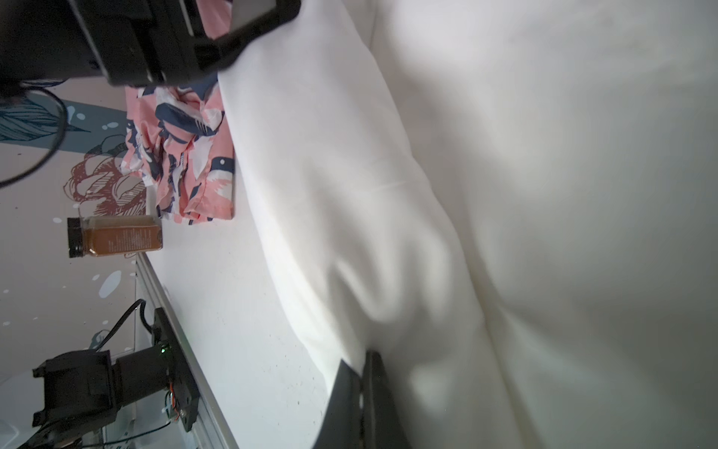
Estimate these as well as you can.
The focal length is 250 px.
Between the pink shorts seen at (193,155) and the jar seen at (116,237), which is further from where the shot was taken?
The jar
